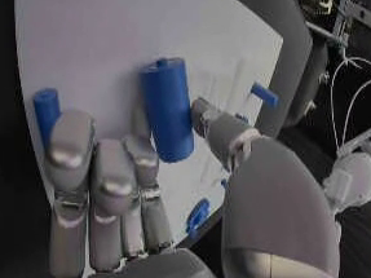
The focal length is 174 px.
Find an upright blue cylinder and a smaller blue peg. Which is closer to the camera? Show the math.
Upright blue cylinder: at (168, 106), depth ≈ 11.7 cm
Smaller blue peg: at (46, 113), depth ≈ 7.7 cm
Comparison: 7.7 < 11.7
Answer: smaller blue peg
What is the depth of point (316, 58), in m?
1.007
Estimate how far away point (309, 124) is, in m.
2.643
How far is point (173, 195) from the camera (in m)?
0.239
